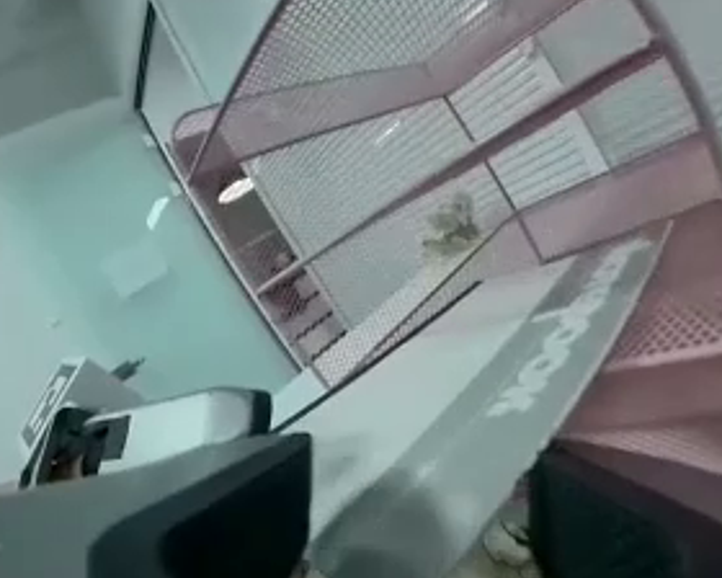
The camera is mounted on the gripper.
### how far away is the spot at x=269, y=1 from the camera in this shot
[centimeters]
The depth is 93.6 centimeters.

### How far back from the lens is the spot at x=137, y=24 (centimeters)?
Roughly 146.5 centimeters from the viewpoint.

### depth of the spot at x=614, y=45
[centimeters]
Roughly 46.8 centimeters.

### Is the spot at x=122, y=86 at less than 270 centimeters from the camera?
Yes

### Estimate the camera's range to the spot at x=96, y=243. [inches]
I'd say 71.8 inches.

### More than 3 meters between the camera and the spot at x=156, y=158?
No

